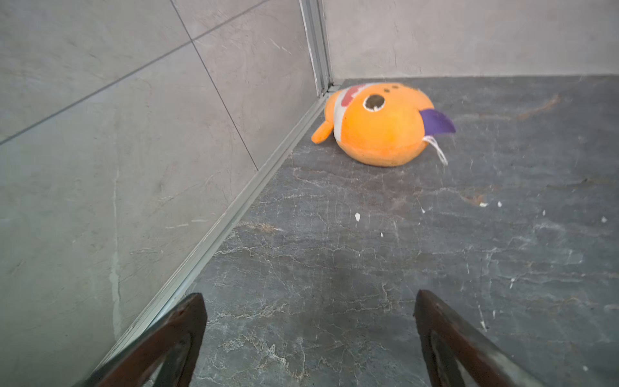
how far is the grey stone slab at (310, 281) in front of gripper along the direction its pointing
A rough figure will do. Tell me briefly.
The axial distance from the jaws to the grey stone slab at (310, 281) is 9 centimeters.
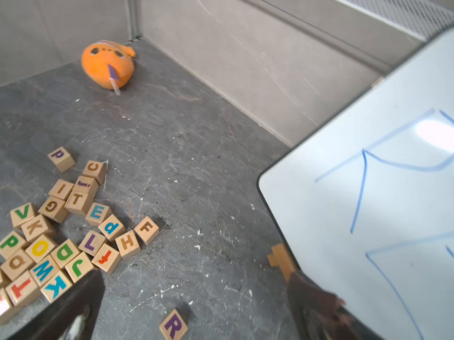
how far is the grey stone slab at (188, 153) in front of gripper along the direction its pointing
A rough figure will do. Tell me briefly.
The axial distance from the jaws to the grey stone slab at (188, 153) is 35 centimeters.
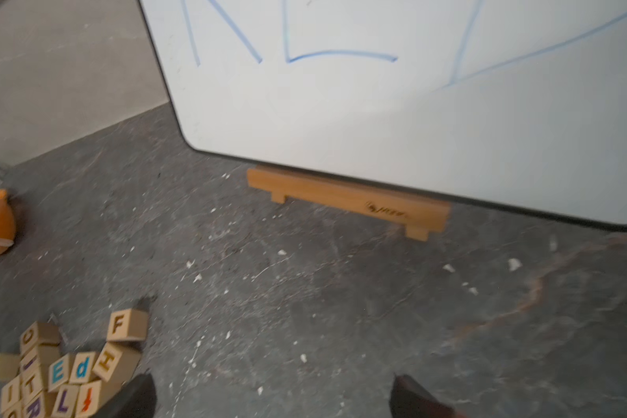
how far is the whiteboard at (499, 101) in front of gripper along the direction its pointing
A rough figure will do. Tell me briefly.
The axial distance from the jaws to the whiteboard at (499, 101) is 11 centimeters.
